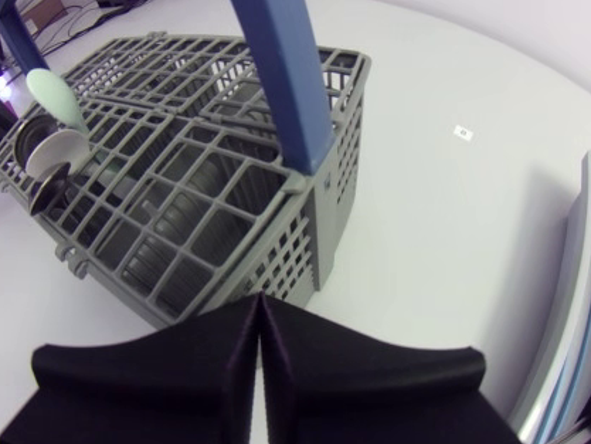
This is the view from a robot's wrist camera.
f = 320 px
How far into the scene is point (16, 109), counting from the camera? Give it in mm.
Point (16, 109) sits about 445 millimeters away.
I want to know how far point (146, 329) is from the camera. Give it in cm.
Estimated at 20.0 centimeters.
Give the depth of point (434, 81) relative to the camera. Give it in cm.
31.4 centimeters.
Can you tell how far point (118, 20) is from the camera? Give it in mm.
Estimated at 598 millimeters.
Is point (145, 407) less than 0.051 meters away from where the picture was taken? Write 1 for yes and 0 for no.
1
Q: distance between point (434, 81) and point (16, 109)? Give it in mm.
roughly 739 millimeters
